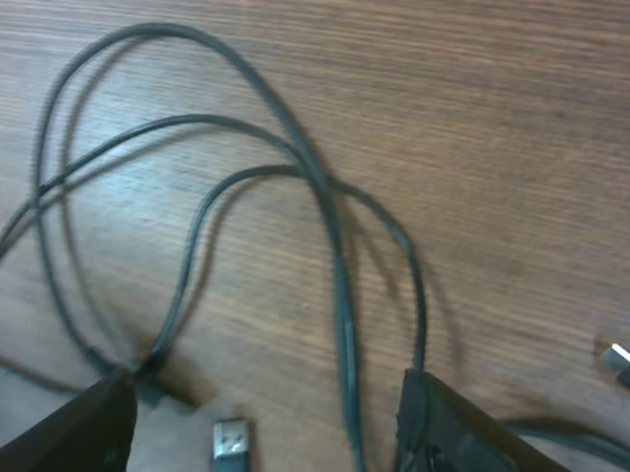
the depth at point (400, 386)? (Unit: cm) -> 15.5 cm
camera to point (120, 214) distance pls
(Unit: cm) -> 17.8 cm
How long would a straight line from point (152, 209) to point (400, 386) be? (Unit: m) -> 0.121 m
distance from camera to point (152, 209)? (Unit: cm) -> 17.6 cm
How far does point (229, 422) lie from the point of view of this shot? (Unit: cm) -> 16.4 cm
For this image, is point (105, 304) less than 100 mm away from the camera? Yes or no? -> No
